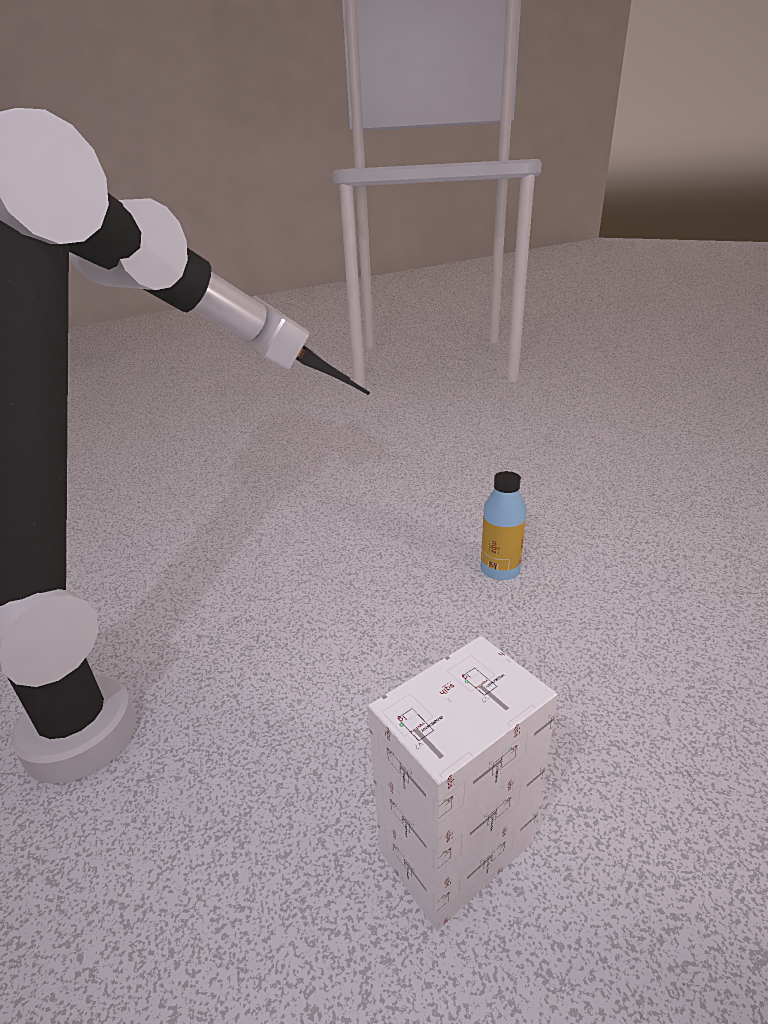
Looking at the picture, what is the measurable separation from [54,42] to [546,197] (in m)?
3.072

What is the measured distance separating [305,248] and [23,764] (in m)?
2.756

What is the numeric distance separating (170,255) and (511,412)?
0.818m

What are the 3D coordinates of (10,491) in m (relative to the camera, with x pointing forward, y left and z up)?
(0.381, 0.259, 0.014)

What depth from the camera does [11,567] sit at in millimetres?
395

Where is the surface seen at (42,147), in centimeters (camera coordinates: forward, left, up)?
(33.0, 20.5, 21.9)

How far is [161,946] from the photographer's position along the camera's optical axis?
0.361 meters

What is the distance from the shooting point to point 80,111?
197.1 cm

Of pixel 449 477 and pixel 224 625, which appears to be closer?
pixel 224 625

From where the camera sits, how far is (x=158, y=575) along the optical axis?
718mm

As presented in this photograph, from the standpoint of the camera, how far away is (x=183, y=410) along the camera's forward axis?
127.1 cm

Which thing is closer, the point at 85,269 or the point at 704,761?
the point at 704,761

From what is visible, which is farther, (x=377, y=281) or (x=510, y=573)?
(x=377, y=281)

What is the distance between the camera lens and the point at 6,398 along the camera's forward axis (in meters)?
0.366

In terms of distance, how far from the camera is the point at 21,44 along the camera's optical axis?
5.933 feet

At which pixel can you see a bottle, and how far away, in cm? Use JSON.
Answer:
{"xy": [503, 528], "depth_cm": 64.0}

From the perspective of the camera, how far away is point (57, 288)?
36.8 centimetres

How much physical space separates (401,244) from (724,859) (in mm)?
3281
